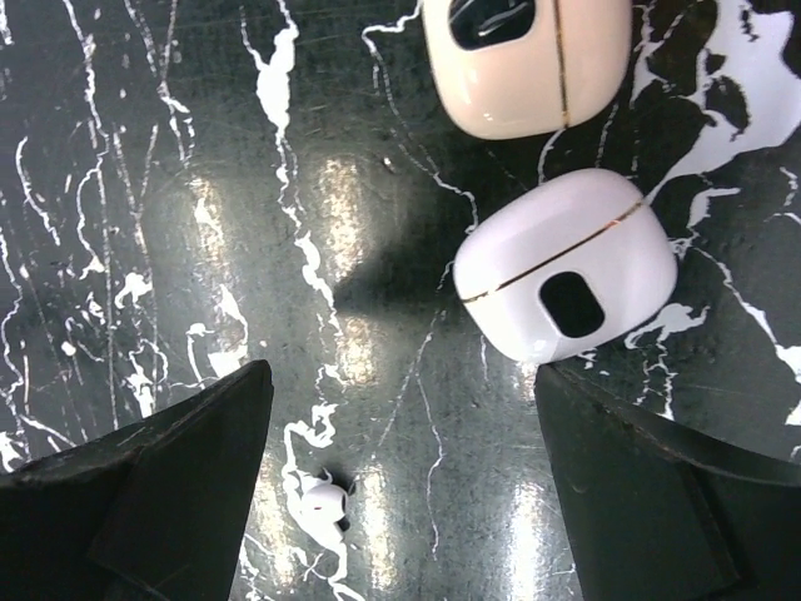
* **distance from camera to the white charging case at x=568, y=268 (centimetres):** 12.3
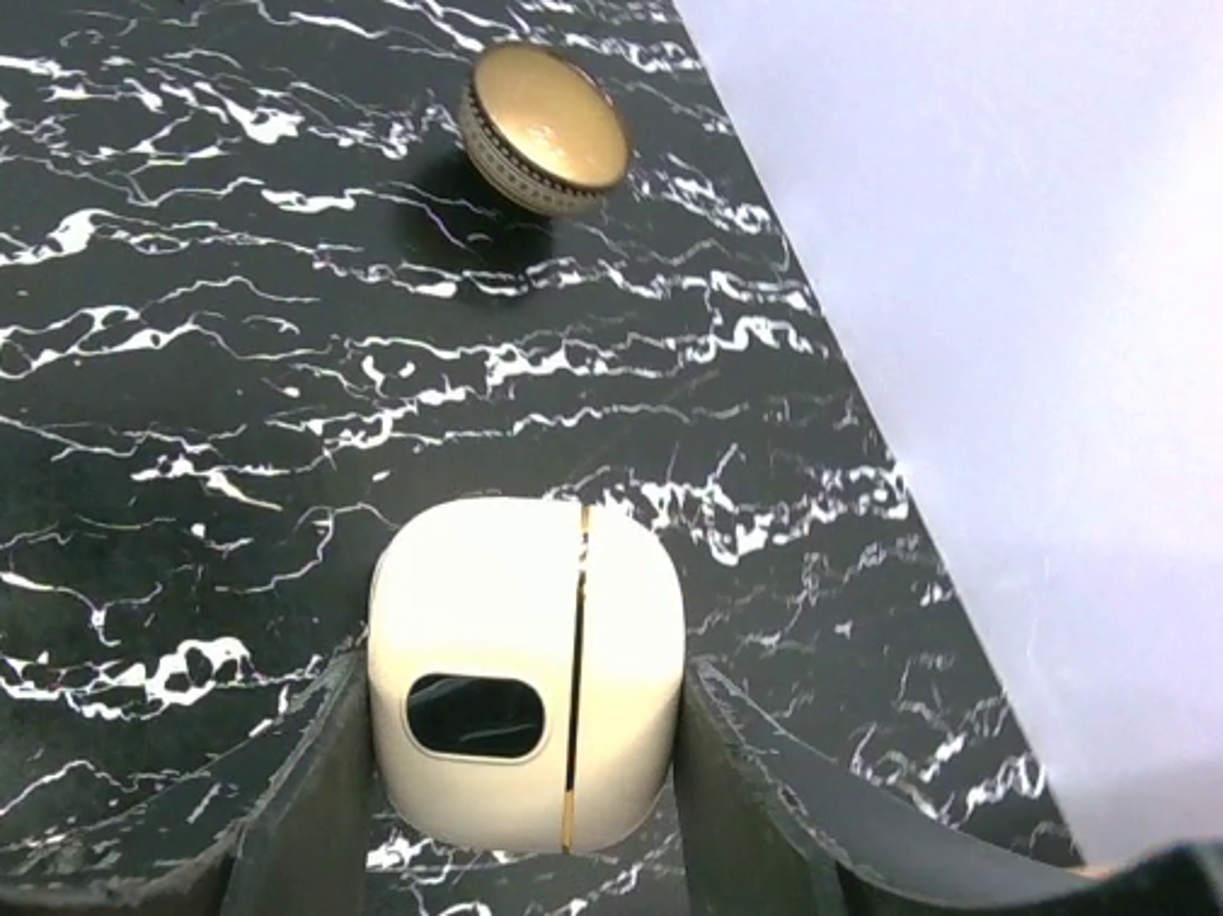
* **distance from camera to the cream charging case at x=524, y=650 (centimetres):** 12.2
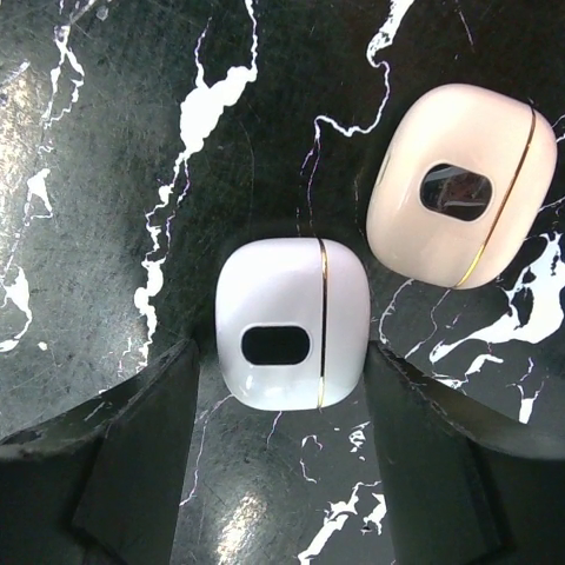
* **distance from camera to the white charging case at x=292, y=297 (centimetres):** 12.3
